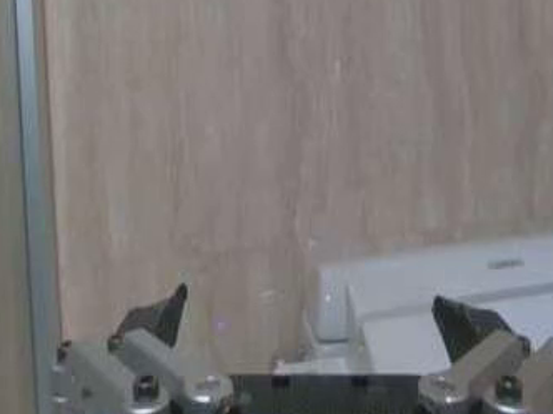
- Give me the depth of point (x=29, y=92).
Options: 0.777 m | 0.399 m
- 0.777 m
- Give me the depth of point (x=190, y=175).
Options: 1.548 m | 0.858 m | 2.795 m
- 0.858 m
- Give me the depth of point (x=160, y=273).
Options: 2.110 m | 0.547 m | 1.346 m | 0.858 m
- 0.858 m
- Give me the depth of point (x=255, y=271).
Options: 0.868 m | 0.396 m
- 0.868 m
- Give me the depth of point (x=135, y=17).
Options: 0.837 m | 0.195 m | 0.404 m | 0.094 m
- 0.837 m
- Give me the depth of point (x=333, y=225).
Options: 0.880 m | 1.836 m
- 0.880 m
